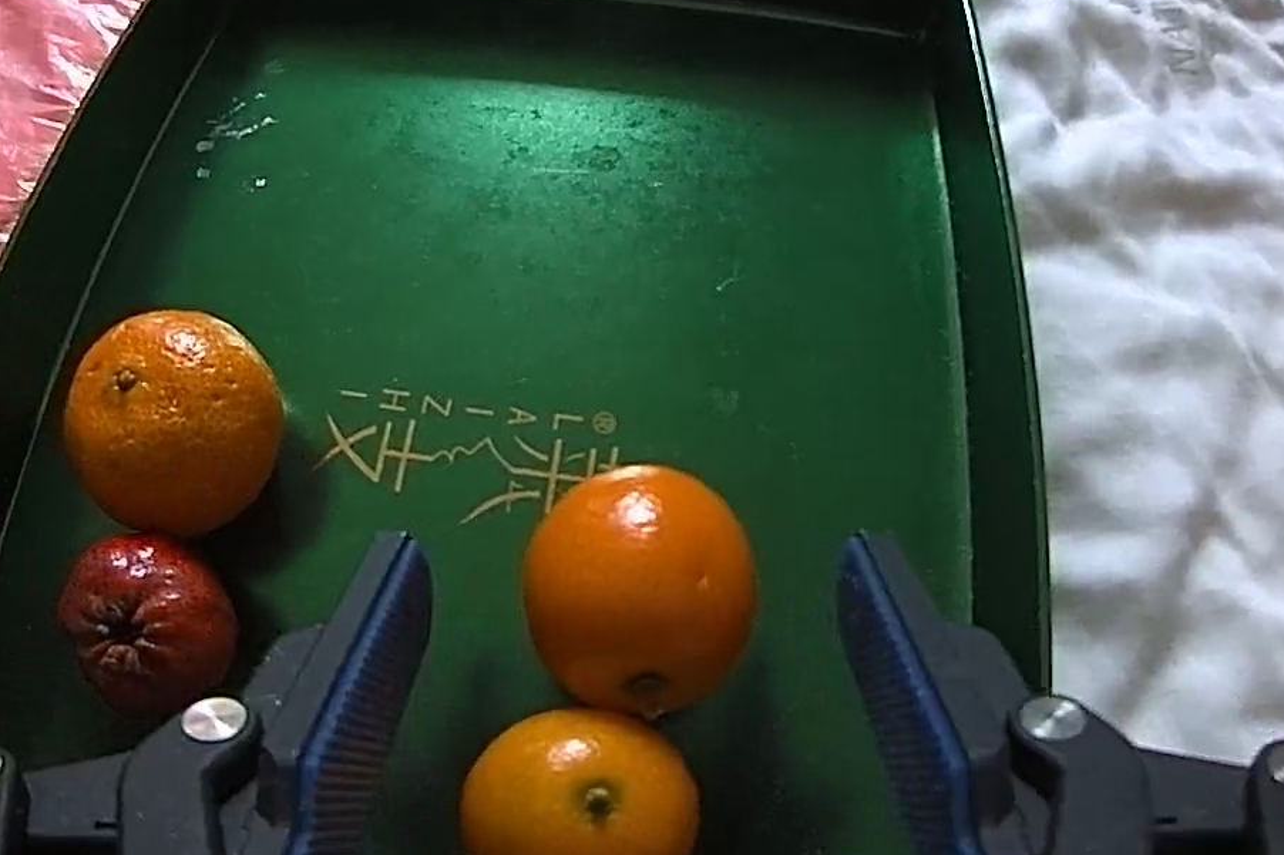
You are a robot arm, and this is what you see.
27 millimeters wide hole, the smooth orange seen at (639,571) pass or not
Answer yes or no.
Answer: No
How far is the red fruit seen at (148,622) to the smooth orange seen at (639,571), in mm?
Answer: 83 millimeters
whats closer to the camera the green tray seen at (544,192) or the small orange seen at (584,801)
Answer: The small orange
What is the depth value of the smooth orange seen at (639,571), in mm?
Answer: 129 millimeters
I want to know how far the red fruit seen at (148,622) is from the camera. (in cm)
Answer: 12 centimeters
